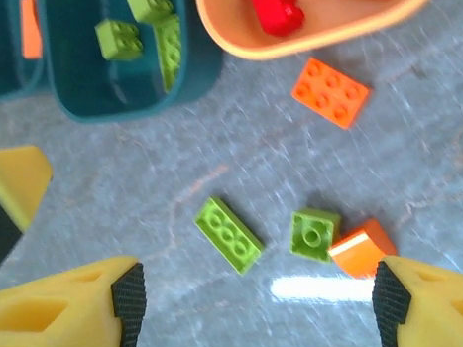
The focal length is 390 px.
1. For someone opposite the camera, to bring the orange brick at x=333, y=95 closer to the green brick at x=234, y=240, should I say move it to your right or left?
right
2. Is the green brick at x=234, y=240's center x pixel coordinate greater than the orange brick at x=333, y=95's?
no
